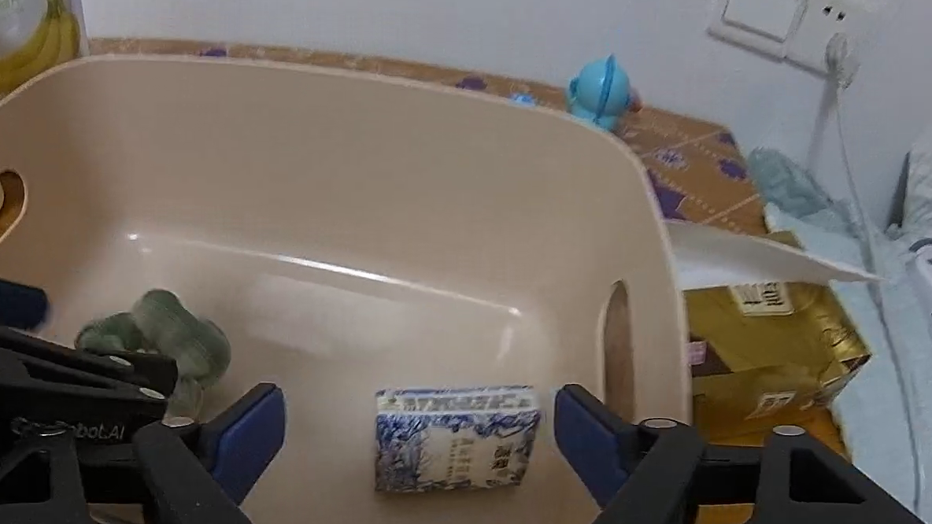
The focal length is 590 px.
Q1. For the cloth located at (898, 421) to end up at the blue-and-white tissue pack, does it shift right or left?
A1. left

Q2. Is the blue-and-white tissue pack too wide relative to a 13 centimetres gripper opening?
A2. no

